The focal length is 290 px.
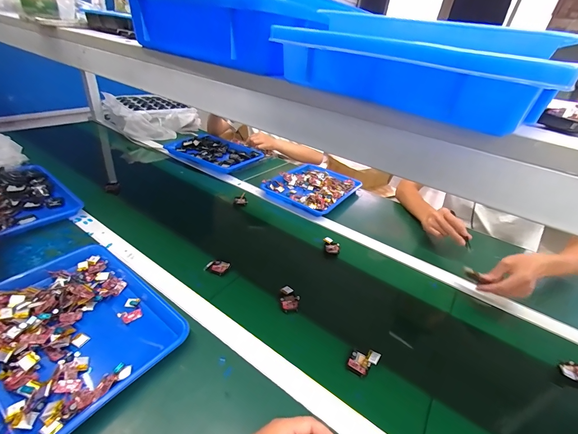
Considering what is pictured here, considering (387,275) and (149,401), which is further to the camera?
(387,275)

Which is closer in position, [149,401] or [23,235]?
[149,401]

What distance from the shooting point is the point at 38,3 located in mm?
560

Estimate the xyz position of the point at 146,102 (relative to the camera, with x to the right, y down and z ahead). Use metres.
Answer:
(-0.619, -0.495, 1.240)

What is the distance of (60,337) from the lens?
44.3cm

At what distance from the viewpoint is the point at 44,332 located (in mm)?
444

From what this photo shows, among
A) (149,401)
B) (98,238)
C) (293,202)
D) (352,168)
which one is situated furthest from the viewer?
(352,168)

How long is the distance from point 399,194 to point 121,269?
81.2 cm

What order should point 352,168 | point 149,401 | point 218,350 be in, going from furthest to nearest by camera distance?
point 352,168, point 218,350, point 149,401

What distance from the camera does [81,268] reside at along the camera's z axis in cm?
56.5

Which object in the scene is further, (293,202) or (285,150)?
(285,150)

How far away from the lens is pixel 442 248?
83.2 cm

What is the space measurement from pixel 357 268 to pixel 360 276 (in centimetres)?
2.2

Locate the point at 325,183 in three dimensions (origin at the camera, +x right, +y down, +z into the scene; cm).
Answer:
(12.5, -11.4, 97.5)

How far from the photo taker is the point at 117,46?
354 mm

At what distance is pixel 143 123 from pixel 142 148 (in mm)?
100

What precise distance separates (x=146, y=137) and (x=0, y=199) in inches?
24.37

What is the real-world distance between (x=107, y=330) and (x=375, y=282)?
1.860 ft

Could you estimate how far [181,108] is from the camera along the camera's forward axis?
1.235 meters

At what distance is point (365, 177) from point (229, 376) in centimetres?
199.6

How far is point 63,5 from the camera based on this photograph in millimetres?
752

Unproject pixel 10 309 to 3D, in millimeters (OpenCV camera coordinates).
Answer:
(-436, 145, 447)

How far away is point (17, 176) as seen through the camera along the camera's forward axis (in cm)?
76.9
